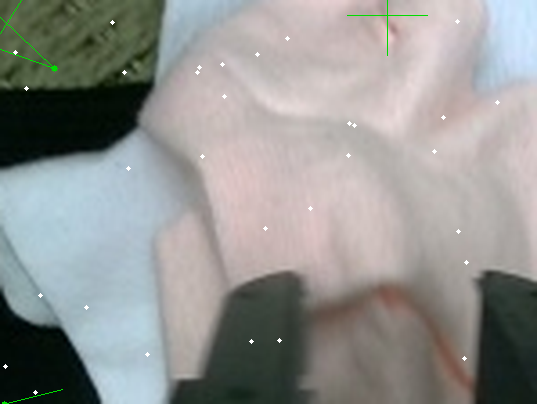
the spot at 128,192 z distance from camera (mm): 156
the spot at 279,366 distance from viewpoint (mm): 81
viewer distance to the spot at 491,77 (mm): 184
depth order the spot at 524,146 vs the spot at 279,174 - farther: spot at 524,146
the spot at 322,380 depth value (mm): 106
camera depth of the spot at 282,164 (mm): 120
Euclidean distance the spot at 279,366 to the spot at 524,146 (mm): 98
